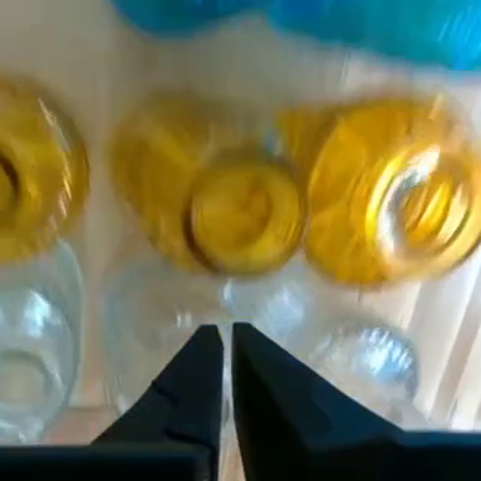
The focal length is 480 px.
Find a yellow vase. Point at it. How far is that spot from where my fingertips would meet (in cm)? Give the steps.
Where the fingertips would meet: pixel (225, 346), depth ≈ 10.9 cm
Yellow vase: pixel (386, 154), depth ≈ 14.7 cm
Forward = object depth - fingertip depth = 14.7 - 10.9 = 3.8 cm
Right of the fingertips ≈ 5.3 cm
Down from the fingertips ≈ -5.3 cm
Straight-line distance = √(forward² + right² + down²) = √(3.8² + 5.3² + (-5.3)²) = 8.4 cm
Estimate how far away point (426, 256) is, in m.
0.151
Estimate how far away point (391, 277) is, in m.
0.154
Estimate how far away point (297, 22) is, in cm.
16.0
